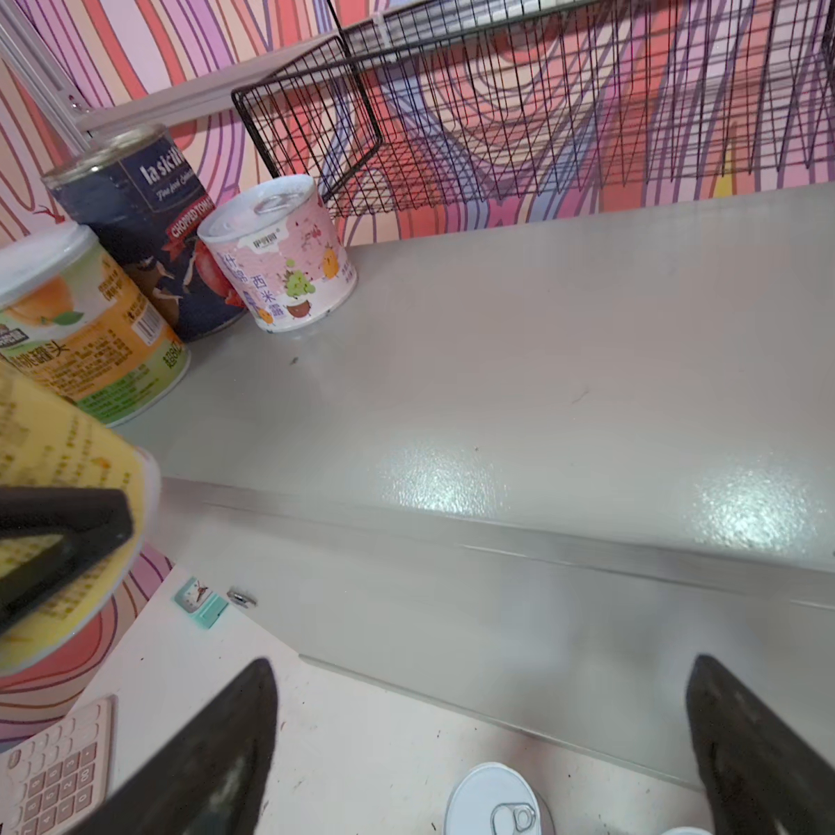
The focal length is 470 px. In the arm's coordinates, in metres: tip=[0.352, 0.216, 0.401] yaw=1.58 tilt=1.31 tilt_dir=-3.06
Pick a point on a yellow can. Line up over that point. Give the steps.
Yellow can: at (14, 433)
Where the gripper would land: (509, 740)
Offset right in the image ≈ -0.112 m
Offset up in the image ≈ 0.055 m
Image right, in the arm's axes = (cos(yaw), sin(yaw)) = (cos(1.58), sin(1.58)) = (-0.009, 1.000)
Image up, in the arm's axes = (-sin(yaw), cos(yaw)) = (-1.000, -0.009)
Move = offset right * image right + offset up * image up = -0.112 * (-0.009, 1.000) + 0.055 * (-1.000, -0.009) = (-0.054, -0.112) m
Goal = tip + move = (0.352, 0.216) + (-0.054, -0.112) = (0.298, 0.104) m
Length of the move = sqrt((-0.054)^2 + (-0.112)^2) = 0.124 m
Lined up already (within 0.02 m)? 0.124 >= 0.02, so no
